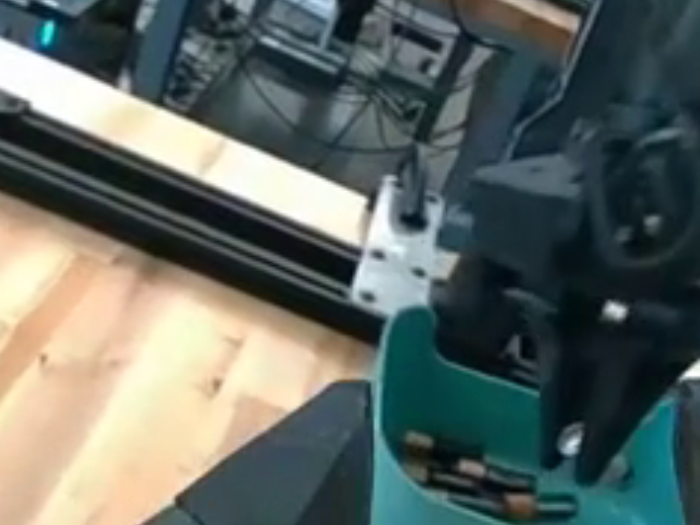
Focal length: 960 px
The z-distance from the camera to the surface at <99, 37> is 177.0 cm.
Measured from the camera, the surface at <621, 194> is 35.9 cm away.
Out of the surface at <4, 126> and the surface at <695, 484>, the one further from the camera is the surface at <4, 126>.
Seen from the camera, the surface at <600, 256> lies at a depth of 36.6 cm.
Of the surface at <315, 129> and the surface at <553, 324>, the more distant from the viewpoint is the surface at <315, 129>.
